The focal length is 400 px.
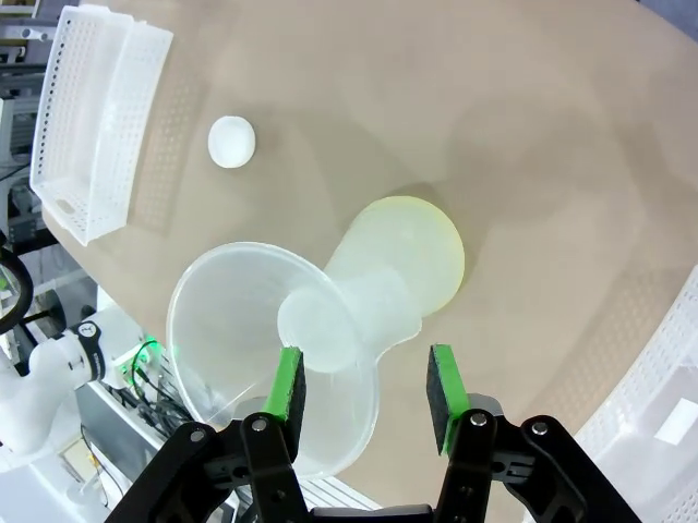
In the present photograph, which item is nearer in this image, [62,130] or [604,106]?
[604,106]

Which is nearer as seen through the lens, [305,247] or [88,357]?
[305,247]

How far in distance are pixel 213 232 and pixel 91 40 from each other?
1.202ft

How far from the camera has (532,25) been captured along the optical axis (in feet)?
0.816

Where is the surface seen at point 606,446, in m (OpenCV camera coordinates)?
(0.197, 0.138, 0.238)

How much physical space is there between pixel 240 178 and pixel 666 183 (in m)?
0.395

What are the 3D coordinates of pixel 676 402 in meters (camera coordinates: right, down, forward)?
(0.307, 0.127, 0.266)

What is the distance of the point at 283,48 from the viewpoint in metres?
0.334

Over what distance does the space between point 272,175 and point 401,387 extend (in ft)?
0.799

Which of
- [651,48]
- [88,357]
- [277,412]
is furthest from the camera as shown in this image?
[88,357]

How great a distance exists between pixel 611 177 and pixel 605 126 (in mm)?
40

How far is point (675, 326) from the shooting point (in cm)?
23.3

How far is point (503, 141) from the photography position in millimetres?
285

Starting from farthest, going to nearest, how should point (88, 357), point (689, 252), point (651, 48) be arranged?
point (88, 357)
point (689, 252)
point (651, 48)

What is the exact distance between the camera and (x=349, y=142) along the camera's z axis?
0.334m

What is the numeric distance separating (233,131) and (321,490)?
2.099ft

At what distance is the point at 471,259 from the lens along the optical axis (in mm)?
319

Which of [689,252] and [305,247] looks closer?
[689,252]

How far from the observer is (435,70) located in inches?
11.40

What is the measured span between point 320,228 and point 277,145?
9.0 cm

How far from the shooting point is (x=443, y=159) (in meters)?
0.307

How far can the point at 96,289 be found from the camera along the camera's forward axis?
2.036 m

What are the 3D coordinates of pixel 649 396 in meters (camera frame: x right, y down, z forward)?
(0.216, 0.093, 0.217)
